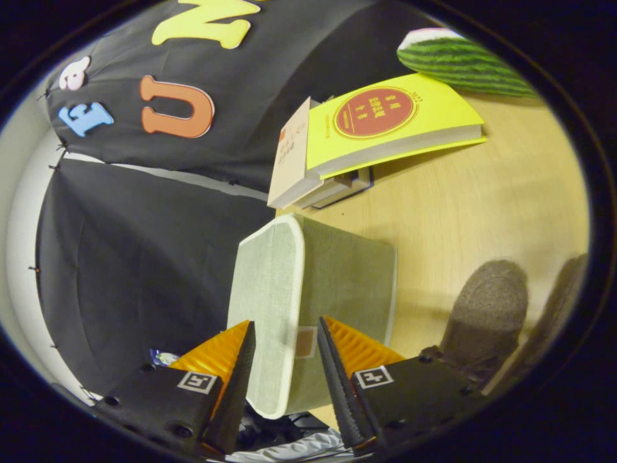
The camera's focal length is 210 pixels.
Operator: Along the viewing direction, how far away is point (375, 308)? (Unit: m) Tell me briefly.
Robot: In camera coordinates, point (375, 308) has a depth of 0.232 metres.
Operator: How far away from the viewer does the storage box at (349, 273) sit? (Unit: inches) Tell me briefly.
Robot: The z-distance from the camera to the storage box at (349, 273) is 8.7 inches.
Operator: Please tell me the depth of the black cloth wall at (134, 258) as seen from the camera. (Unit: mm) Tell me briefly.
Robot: The distance between the lens and the black cloth wall at (134, 258) is 791 millimetres.
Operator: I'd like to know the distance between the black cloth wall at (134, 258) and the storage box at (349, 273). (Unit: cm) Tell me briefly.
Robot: The black cloth wall at (134, 258) and the storage box at (349, 273) are 108.3 centimetres apart.
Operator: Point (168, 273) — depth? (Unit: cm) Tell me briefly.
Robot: In this image, the depth of point (168, 273) is roughly 86.8 centimetres.
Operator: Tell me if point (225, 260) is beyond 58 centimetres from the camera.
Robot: Yes
